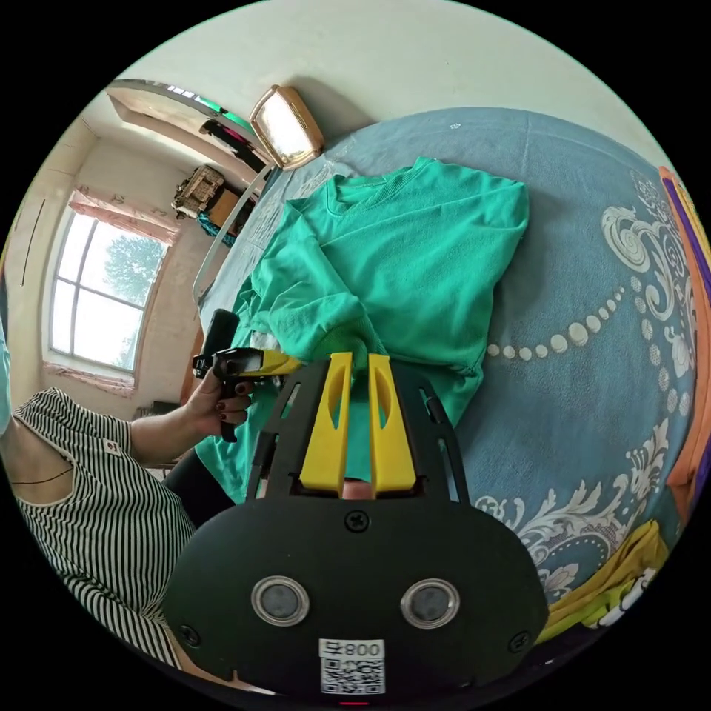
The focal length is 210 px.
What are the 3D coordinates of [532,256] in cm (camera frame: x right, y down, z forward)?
(18.3, -10.9, 15.4)

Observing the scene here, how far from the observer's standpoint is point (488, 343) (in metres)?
0.173

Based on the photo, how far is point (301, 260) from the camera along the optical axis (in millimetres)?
377

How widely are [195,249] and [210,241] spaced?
24.5 centimetres

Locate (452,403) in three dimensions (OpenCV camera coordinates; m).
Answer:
(0.083, 0.038, 0.171)

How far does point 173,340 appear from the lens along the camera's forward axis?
8.643 ft

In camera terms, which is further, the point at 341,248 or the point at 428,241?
the point at 341,248

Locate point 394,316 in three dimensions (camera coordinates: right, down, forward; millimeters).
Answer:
(40, -49, 226)

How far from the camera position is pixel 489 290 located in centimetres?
16.2

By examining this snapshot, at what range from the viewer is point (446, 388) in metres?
0.183

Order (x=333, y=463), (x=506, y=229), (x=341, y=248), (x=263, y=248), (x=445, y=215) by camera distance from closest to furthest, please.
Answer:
(x=333, y=463)
(x=506, y=229)
(x=445, y=215)
(x=341, y=248)
(x=263, y=248)

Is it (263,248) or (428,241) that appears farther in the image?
(263,248)

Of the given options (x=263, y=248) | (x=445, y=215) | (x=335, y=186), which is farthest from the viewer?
(x=263, y=248)

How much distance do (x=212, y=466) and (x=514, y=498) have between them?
0.563 metres

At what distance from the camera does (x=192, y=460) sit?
0.395 m

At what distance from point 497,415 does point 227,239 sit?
2.958 meters

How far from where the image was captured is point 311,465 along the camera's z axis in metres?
0.063

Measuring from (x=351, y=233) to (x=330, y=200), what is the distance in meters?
0.179

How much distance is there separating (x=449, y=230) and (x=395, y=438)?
0.798 feet

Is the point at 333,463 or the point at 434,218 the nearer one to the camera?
the point at 333,463

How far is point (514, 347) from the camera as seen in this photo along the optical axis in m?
0.157

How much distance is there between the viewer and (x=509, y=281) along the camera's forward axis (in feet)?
0.551

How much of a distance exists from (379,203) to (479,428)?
1.174ft
